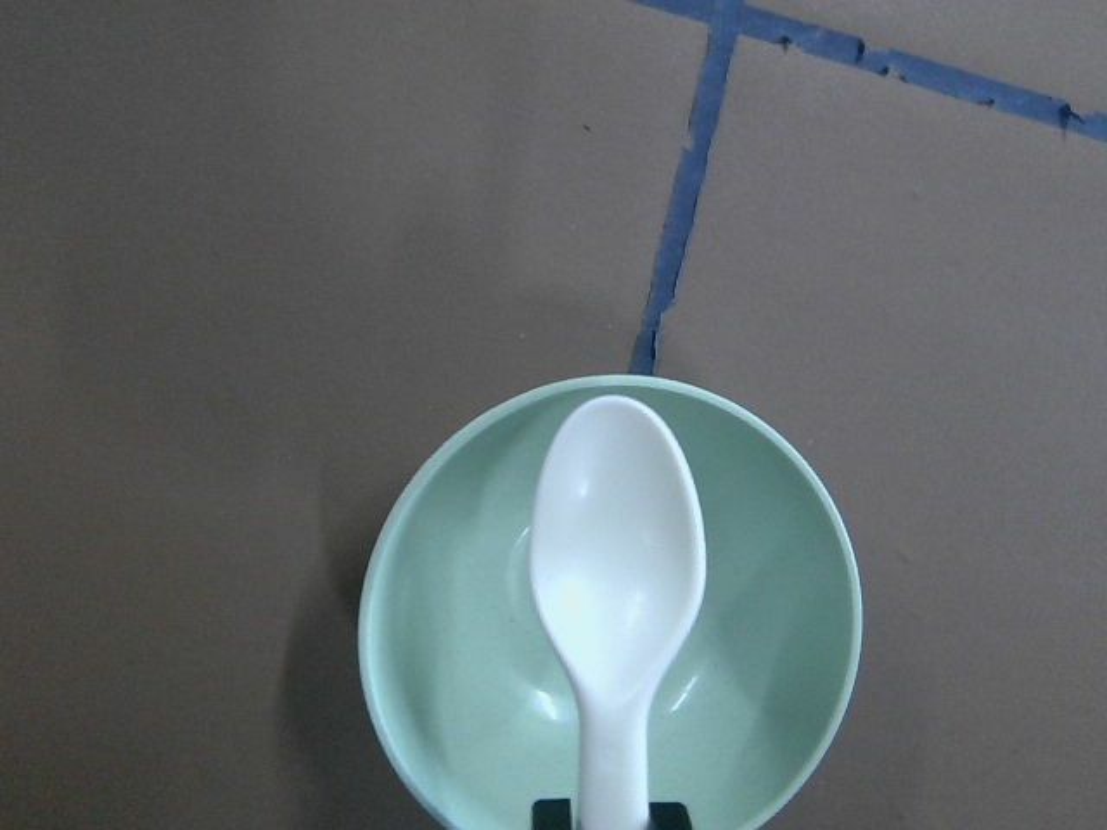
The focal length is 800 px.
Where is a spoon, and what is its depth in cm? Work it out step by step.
Location: (618, 536)
Edges: (538, 612), (697, 612)
Apparent size = 697 − 538 = 159 px
Real size ≈ 3.4 cm
Distance from the camera = focal length × real size / apparent size = 800 × 3.4 / 159 = 17.1 cm
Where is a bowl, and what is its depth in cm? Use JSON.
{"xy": [433, 694], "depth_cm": 23.3}
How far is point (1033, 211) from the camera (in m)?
0.283
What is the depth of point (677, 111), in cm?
26.8
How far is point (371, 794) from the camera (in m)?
0.263
